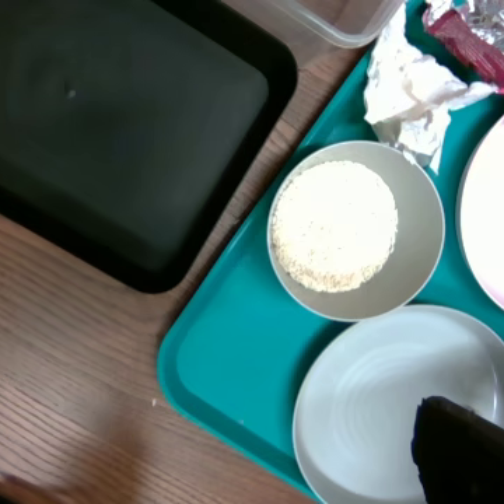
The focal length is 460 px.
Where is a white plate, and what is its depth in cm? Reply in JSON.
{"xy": [420, 352], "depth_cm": 35.9}
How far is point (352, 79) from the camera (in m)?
0.317
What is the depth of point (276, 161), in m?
0.337
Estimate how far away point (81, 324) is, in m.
0.348
